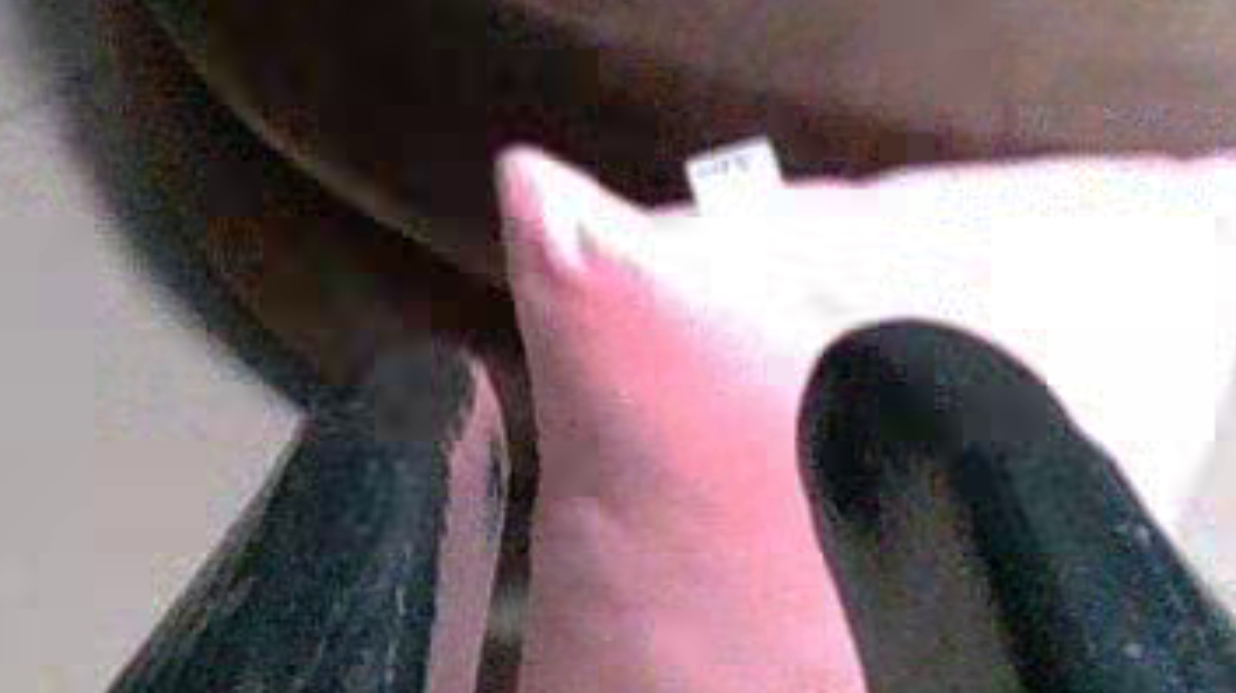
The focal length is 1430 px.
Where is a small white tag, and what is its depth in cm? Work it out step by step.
Pixel: (740, 169)
Endpoints: (690, 188), (777, 159)
Span in pixels = √((777 - 690)² + (188 - 159)²) = 92 px
Physical span ≈ 3.3 cm
Depth = focal length × physical span / span in pixels = 1430 × 3.3 / 92 = 51.3 cm
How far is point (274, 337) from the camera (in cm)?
82.8
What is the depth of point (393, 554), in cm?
7.0
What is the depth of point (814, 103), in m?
0.51
